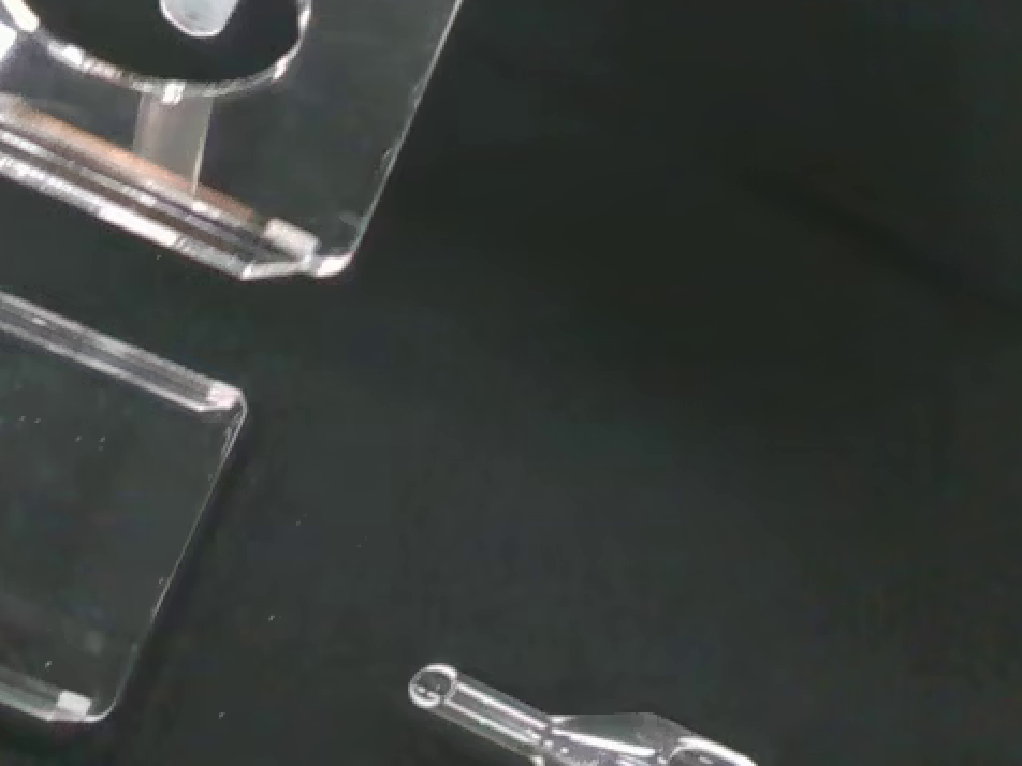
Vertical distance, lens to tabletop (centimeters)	32.8
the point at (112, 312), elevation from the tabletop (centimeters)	0.0
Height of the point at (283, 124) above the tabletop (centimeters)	18.5
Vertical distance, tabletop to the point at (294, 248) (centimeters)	18.5
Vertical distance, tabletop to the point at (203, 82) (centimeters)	18.5
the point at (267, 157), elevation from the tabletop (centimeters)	18.5
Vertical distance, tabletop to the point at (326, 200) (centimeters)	18.5
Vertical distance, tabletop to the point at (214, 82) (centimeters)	18.5
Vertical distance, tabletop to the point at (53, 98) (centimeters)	18.3
